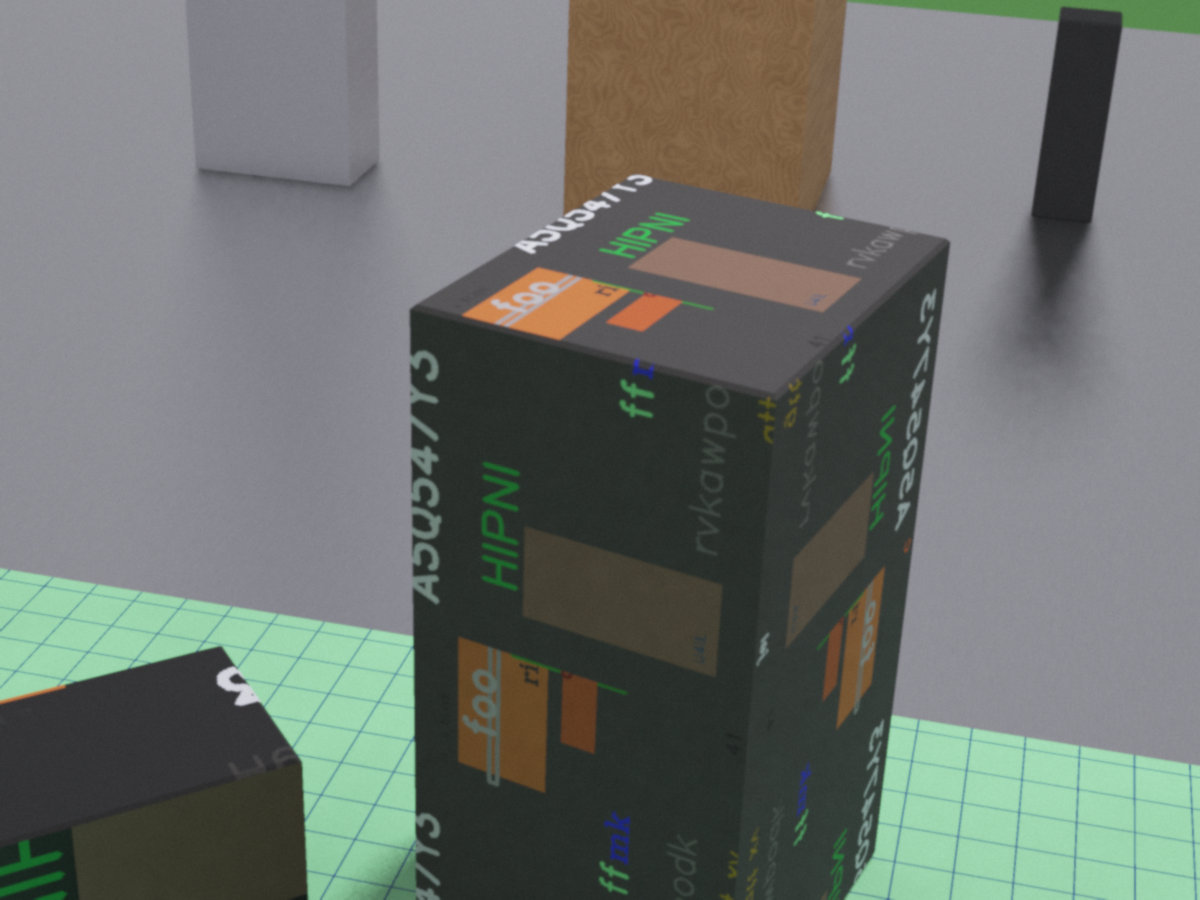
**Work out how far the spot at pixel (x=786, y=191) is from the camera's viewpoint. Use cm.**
309 centimetres.

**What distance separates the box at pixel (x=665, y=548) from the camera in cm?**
31 centimetres.

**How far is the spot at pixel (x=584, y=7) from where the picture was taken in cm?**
304 centimetres.

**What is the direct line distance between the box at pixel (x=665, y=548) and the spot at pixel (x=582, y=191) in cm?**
290 centimetres.

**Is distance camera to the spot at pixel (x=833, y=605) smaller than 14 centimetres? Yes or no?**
No.

